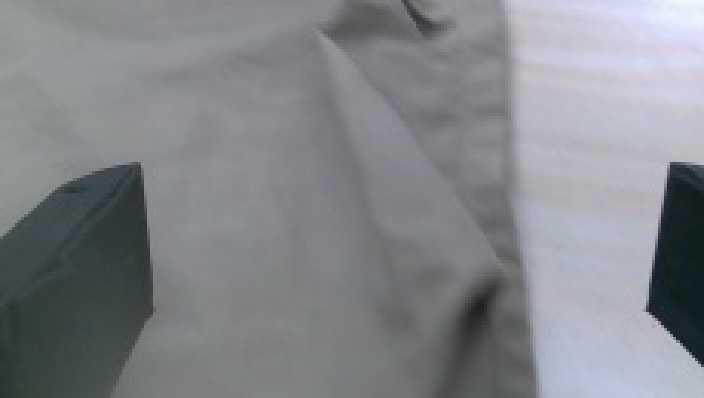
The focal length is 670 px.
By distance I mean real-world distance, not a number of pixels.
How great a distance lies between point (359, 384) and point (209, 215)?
0.209 feet

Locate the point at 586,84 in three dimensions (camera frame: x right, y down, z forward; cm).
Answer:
(6.9, -3.4, 19.6)

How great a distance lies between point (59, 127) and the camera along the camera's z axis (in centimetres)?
20.9

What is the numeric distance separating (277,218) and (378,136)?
0.039 metres

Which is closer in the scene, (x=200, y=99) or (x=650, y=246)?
(x=650, y=246)

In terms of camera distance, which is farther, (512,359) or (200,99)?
(200,99)

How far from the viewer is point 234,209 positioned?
0.188 metres

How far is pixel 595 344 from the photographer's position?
0.157 m

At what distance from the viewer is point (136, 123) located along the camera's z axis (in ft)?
0.676

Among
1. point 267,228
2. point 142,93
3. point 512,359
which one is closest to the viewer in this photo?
point 512,359

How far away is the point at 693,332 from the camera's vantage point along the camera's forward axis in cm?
9.3

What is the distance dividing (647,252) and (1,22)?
228mm

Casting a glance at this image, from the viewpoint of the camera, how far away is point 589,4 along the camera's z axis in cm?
21.3

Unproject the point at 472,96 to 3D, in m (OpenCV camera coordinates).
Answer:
(0.036, -0.031, 0.200)

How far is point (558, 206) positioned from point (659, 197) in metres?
0.026

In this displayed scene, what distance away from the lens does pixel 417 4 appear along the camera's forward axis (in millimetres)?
223

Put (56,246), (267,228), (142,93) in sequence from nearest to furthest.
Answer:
(56,246) → (267,228) → (142,93)

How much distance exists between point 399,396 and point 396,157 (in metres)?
0.067

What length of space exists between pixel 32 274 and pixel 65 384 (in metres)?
0.014

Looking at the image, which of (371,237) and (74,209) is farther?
(371,237)

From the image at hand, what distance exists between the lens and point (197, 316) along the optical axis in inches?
6.72

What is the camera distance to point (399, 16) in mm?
221

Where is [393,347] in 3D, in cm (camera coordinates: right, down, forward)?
(1.0, 3.5, 16.3)
